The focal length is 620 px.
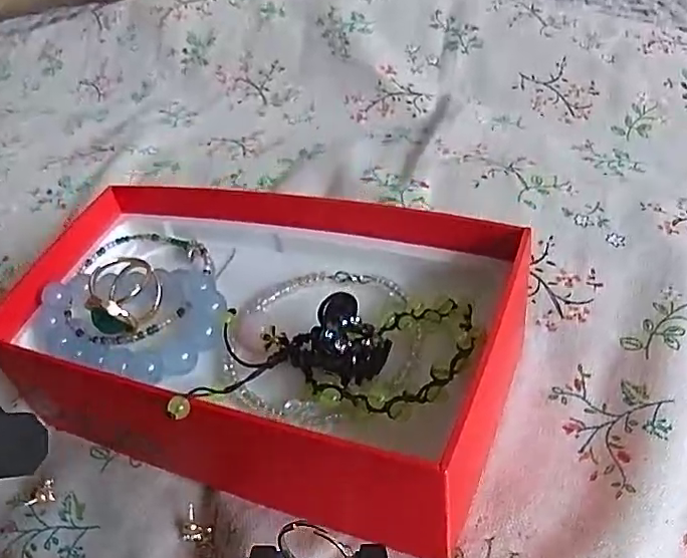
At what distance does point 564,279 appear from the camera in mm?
254

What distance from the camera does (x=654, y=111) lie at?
0.369m

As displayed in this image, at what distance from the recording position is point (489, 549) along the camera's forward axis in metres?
0.170

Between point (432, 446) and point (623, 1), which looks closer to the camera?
point (432, 446)

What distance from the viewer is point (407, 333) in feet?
0.614

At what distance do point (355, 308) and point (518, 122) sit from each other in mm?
255

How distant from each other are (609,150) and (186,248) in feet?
0.866

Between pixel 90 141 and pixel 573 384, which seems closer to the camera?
pixel 573 384

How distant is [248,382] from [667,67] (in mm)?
372

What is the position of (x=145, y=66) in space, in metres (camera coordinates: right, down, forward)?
(-0.169, -0.194, 0.504)

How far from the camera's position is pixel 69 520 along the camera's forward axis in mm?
198

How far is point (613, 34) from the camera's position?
400mm

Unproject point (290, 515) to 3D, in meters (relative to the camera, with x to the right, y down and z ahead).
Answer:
(-0.017, 0.075, 0.187)

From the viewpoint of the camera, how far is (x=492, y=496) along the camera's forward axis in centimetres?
18.6

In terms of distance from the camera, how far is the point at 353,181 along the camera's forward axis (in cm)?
31.5

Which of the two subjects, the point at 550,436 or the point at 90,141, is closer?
the point at 550,436

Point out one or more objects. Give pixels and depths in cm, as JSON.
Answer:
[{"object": "red box", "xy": [341, 475], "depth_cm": 15.2}, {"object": "dark charm", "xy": [341, 332], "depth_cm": 17.8}]

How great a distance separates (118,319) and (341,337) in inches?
3.44
